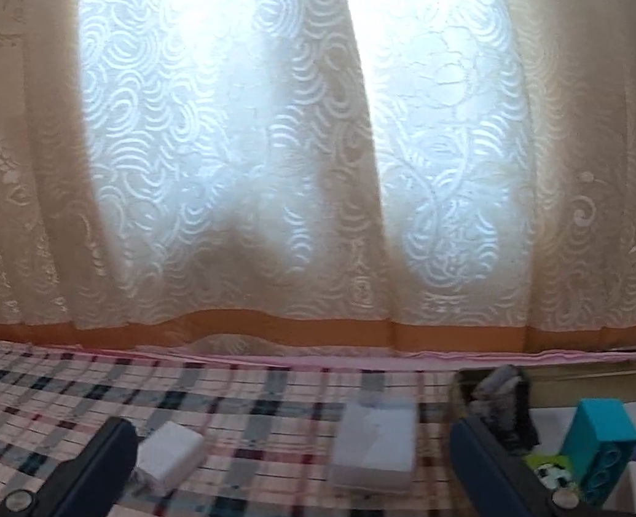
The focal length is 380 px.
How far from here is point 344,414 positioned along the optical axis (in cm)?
24.6

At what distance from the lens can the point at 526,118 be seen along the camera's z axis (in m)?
0.275

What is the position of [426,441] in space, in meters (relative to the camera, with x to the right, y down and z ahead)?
(0.082, 0.130, 0.243)

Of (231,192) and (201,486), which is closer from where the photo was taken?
(201,486)

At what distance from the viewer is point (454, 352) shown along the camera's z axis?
356 mm

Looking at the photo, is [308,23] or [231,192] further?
[231,192]

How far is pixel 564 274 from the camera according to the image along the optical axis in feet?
1.063

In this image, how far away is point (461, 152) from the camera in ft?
0.954

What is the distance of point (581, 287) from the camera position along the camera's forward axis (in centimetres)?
32.3

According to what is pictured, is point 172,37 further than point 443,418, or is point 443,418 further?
point 172,37

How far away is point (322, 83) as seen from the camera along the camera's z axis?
0.915 feet

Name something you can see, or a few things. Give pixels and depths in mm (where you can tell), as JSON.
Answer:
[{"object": "lace curtain", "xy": [302, 138]}, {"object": "football cube", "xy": [551, 473], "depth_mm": 154}, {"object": "translucent white box", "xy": [374, 445], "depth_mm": 213}, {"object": "teal block", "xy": [603, 449]}, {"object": "small white box", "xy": [170, 453], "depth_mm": 206}]

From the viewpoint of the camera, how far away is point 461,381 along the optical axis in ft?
0.786

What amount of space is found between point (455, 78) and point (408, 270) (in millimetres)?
178

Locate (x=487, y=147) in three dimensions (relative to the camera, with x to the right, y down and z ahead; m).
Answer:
(0.142, -0.096, 0.285)

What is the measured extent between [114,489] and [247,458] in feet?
0.583

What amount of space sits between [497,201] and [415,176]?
7.6 cm

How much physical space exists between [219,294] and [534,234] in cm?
32.4
